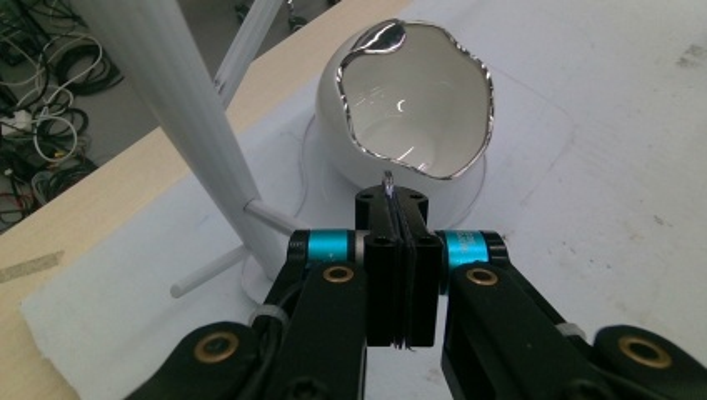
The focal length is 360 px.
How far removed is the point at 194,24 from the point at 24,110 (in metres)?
0.587

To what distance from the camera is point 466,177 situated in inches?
12.53

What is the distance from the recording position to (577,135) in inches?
14.21

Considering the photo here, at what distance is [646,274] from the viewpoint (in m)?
0.300

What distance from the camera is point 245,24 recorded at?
117 mm

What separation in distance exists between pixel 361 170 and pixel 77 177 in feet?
3.504

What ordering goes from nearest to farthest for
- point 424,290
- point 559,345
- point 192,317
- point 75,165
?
point 559,345
point 424,290
point 192,317
point 75,165

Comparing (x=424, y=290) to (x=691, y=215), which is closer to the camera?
(x=424, y=290)

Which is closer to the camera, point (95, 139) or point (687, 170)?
point (687, 170)

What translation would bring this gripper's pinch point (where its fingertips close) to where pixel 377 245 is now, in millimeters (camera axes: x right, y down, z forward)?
(-4, 3, -29)

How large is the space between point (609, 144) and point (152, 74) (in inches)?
16.02

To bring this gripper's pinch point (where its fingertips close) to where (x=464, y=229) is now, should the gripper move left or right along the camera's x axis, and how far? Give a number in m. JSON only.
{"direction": "right", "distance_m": 0.085}

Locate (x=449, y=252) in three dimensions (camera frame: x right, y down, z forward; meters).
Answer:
(0.023, 0.012, 0.086)

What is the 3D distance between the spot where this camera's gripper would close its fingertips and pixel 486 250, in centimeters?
3.5

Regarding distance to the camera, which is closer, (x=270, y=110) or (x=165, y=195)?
(x=165, y=195)

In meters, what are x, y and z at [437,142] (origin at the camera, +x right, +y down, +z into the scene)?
(0.075, -0.052, 0.323)

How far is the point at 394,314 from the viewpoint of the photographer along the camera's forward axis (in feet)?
0.283

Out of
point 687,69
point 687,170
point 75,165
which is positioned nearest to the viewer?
point 687,170

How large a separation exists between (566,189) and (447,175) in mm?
141

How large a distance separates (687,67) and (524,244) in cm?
32.2

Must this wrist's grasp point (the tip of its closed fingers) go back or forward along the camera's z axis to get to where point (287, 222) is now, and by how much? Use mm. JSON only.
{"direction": "forward", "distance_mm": 33}

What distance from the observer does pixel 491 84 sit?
273mm

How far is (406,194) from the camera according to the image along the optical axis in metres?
0.130

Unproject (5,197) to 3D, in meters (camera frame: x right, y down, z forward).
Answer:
(-0.928, -0.007, 0.959)

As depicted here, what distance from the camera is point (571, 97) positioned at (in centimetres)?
38.3

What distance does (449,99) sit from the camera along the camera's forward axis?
11.94 inches

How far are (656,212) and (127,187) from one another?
487 millimetres
